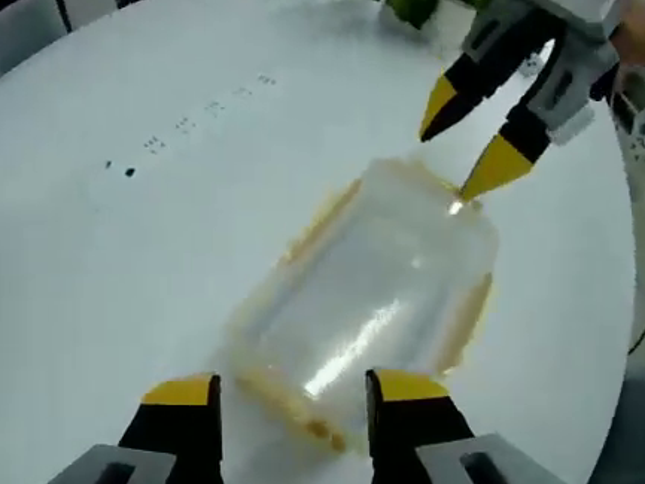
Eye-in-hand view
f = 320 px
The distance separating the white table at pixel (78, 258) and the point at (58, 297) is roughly 40 millimeters.
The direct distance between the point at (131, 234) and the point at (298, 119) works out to 211 millimeters.
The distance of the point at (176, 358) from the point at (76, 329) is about 91 millimeters.
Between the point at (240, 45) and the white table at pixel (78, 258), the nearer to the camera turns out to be the white table at pixel (78, 258).
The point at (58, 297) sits 195 millimeters from the camera.
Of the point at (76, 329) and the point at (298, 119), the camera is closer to the point at (76, 329).
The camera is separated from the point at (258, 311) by 223 millimeters.
